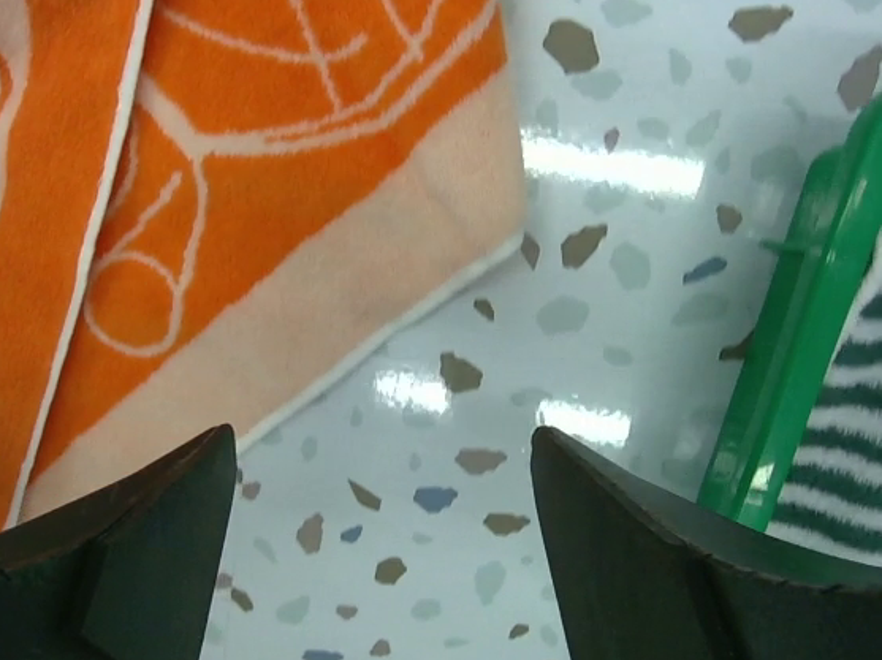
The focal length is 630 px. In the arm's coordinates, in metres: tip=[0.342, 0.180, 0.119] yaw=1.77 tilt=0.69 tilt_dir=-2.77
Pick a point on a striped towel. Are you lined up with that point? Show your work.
Striped towel: at (827, 512)
Where the gripper would land if lowered vertically: (424, 359)
Gap right in the picture ≈ 0.147 m
Gap up in the picture ≈ -0.046 m
Picture right, in the arm's axes = (cos(yaw), sin(yaw)) = (cos(1.77), sin(1.77)) = (-0.198, 0.980)
Picture up, in the arm's axes = (-sin(yaw), cos(yaw)) = (-0.980, -0.198)
Move = gap right * picture right + gap up * picture up = 0.147 * (-0.198, 0.980) + (-0.046) * (-0.980, -0.198) = (0.016, 0.153) m
Target = tip + move = (0.342, 0.180) + (0.016, 0.153) = (0.358, 0.333) m
Length of the move = sqrt(0.016^2 + 0.153^2) = 0.154 m
Lined up (within 0.02 m)? 0.154 >= 0.02, so no
